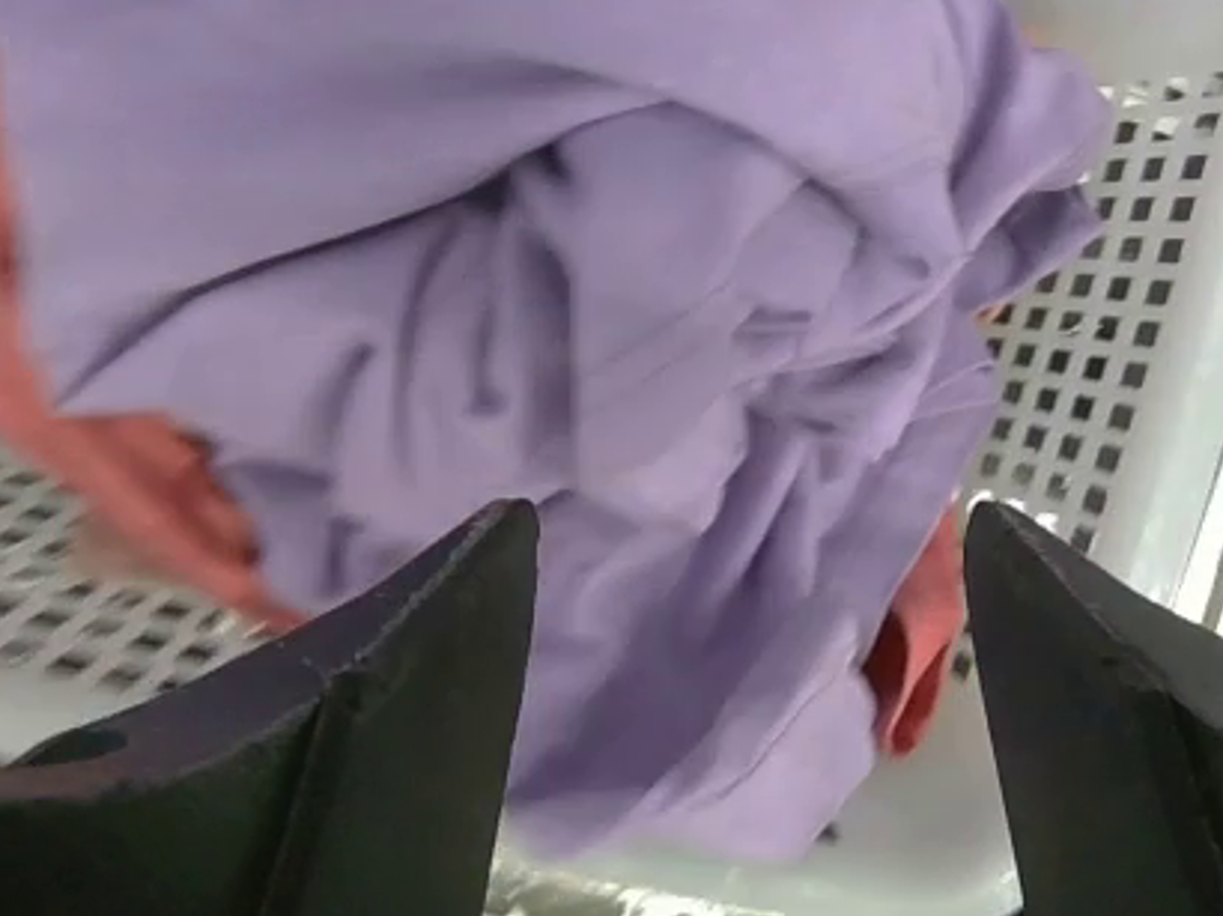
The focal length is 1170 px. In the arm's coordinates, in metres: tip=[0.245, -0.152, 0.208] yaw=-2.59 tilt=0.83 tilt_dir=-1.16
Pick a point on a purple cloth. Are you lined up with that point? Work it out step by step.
Purple cloth: at (499, 123)
Spot straight below the gripper: (685, 456)
Gap right in the picture: about -0.034 m
Gap up in the picture: about 0.062 m
Picture right, in the arm's axes = (cos(yaw), sin(yaw)) = (cos(-2.59), sin(-2.59)) = (-0.852, -0.524)
Picture up, in the arm's axes = (-sin(yaw), cos(yaw)) = (0.524, -0.852)
Move = gap right * picture right + gap up * picture up = -0.034 * (-0.852, -0.524) + 0.062 * (0.524, -0.852) = (0.061, -0.035) m
New position = tip + move = (0.245, -0.152) + (0.061, -0.035) = (0.306, -0.187) m
Distance to move = sqrt(0.061^2 + (-0.035)^2) = 0.070 m
Lined up (within 0.02 m)? 0.070 >= 0.02, so no
